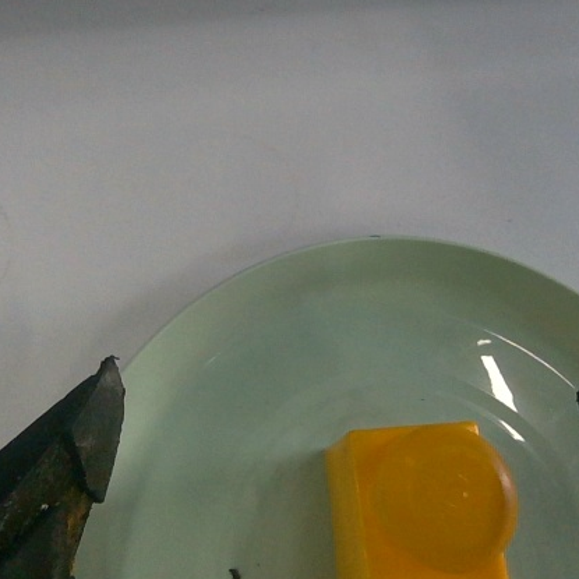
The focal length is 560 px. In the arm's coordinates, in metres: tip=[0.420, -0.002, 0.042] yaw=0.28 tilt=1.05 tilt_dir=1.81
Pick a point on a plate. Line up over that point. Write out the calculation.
Plate: at (246, 370)
Going straight down, the gripper lands at: (322, 461)
Offset right in the image ≈ -0.020 m
Offset up in the image ≈ 0.027 m
Image right, in the arm's axes = (cos(yaw), sin(yaw)) = (cos(0.28), sin(0.28)) = (0.961, 0.276)
Image up, in the arm's axes = (-sin(yaw), cos(yaw)) = (-0.276, 0.961)
Move = offset right × image right + offset up × image up = -0.020 × (0.961, 0.276) + 0.027 × (-0.276, 0.961) = (-0.027, 0.020) m
Target = tip + move = (0.420, -0.002) + (-0.027, 0.020) = (0.393, 0.018) m
Distance to move = √((-0.027)² + 0.020²) = 0.034 m
Lined up already (within 0.02 m)? 0.034 ≥ 0.02, so no
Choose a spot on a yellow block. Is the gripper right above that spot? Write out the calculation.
Yellow block: at (422, 508)
Going straight down, the gripper lands at: (322, 461)
Offset right in the image ≈ 0.015 m
Offset up in the image ≈ -0.018 m
Image right, in the arm's axes = (cos(yaw), sin(yaw)) = (cos(0.28), sin(0.28)) = (0.961, 0.276)
Image up, in the arm's axes = (-sin(yaw), cos(yaw)) = (-0.276, 0.961)
Move = offset right × image right + offset up × image up = 0.015 × (0.961, 0.276) + (-0.018) × (-0.276, 0.961) = (0.019, -0.013) m
Target = tip + move = (0.420, -0.002) + (0.019, -0.013) = (0.439, -0.015) m
Distance to move = √(0.019² + (-0.013)²) = 0.023 m
Lined up (within 0.02 m)? 0.023 ≥ 0.02, so no
